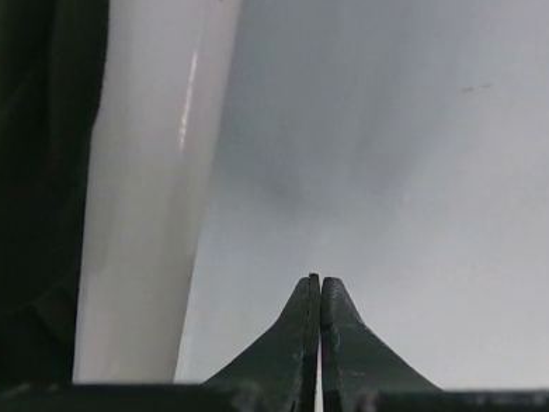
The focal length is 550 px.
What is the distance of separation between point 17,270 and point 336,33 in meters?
0.12

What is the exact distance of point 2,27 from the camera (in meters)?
0.16

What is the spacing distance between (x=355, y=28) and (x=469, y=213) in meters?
0.06

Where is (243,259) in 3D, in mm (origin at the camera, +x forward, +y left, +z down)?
(181, 10, 18)

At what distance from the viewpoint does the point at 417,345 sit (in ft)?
0.57

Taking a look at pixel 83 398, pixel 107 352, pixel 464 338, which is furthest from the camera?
pixel 107 352

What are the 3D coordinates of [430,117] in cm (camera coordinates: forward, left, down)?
(14.9, -4.3, -2.4)

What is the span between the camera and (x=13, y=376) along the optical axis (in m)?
0.21

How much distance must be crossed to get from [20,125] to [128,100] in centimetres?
3.2

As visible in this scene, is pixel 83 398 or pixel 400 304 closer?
pixel 83 398

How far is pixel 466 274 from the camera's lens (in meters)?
0.16

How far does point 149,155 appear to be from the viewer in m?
0.17

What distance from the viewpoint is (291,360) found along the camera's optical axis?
89 millimetres

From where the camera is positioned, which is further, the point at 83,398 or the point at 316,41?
the point at 316,41

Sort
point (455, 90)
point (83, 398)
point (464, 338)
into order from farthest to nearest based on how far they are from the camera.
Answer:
point (464, 338), point (455, 90), point (83, 398)

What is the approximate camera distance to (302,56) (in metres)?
0.15

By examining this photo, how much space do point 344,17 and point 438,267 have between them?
7.7 cm

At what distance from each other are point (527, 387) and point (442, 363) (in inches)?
1.09

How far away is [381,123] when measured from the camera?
153 millimetres

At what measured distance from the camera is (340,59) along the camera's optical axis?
0.496ft

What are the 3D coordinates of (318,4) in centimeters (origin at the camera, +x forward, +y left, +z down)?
(14.8, -1.2, -5.4)

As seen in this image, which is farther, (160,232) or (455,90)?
(160,232)

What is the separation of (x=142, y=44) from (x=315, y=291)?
0.271 feet
